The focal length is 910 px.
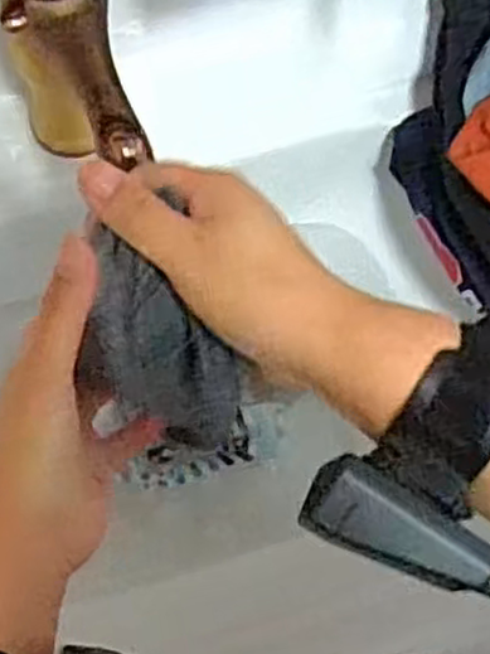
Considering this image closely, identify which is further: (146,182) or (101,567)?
(101,567)

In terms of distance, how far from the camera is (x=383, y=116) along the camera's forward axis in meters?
0.674

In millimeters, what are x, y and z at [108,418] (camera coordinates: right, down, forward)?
(-65, 44, 430)

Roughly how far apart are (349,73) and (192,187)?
326mm

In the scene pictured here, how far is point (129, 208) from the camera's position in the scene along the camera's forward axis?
0.362 m

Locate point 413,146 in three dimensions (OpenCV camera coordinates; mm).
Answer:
(115, -123, 640)

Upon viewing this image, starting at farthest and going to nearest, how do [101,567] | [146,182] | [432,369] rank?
[101,567]
[146,182]
[432,369]

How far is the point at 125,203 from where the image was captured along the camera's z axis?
362 millimetres

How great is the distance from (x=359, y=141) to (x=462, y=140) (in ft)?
0.365

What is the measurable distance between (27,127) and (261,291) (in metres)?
0.330

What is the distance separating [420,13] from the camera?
0.664 metres

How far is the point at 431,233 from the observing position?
646 mm

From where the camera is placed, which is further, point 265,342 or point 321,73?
point 321,73

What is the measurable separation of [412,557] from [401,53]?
428mm

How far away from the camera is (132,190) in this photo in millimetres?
364

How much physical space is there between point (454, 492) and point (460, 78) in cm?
35.1

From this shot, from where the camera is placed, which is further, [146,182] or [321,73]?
[321,73]

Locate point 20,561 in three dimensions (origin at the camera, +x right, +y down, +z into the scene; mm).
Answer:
(-83, 87, 327)

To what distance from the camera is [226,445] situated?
677mm

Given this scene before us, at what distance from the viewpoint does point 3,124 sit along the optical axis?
608 millimetres

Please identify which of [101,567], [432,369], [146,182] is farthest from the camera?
[101,567]

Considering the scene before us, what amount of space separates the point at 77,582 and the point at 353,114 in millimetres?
388

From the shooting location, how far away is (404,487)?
13.56 inches
